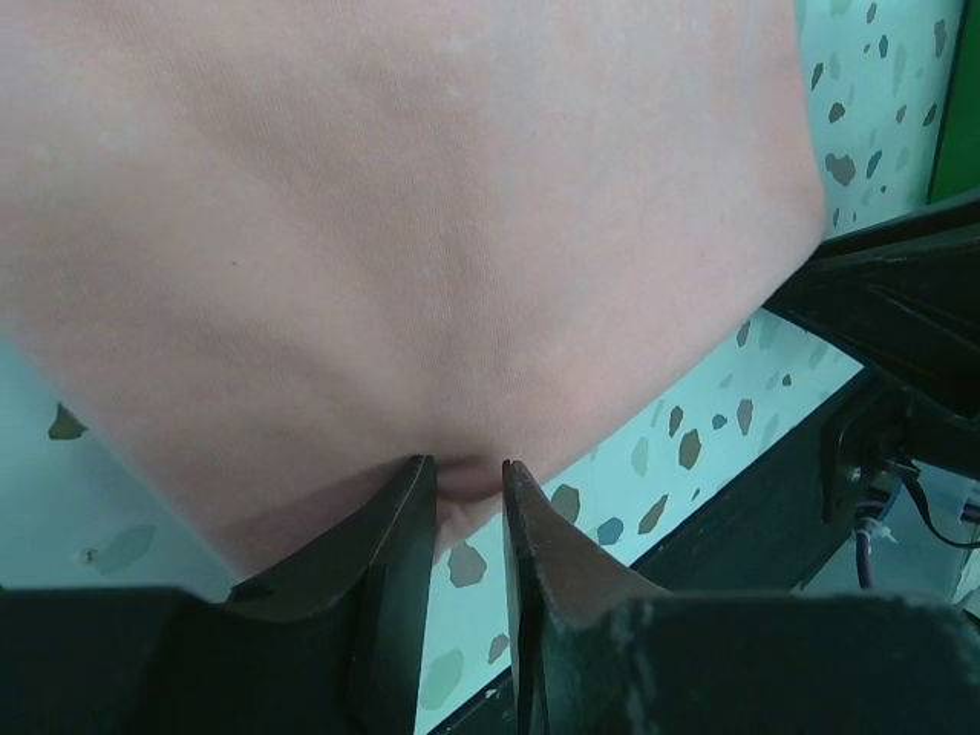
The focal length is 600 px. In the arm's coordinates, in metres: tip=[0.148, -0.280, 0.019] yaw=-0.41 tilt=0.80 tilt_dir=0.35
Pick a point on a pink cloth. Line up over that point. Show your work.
Pink cloth: at (325, 241)
Spot straight below the gripper: (462, 467)
Offset right in the picture ≈ -0.030 m
Offset up in the picture ≈ 0.058 m
Picture right, in the arm's axes = (cos(yaw), sin(yaw)) = (cos(-0.41), sin(-0.41)) = (0.917, -0.399)
Picture up, in the arm's axes = (-sin(yaw), cos(yaw)) = (0.399, 0.917)
Move = offset right · picture right + offset up · picture up = -0.030 · (0.917, -0.399) + 0.058 · (0.399, 0.917) = (-0.004, 0.065) m
Target = tip + move = (0.148, -0.280) + (-0.004, 0.065) = (0.144, -0.215) m
Length of the move = √((-0.004)² + 0.065²) = 0.065 m
Already lined up (within 0.02 m)? 0.065 ≥ 0.02, so no
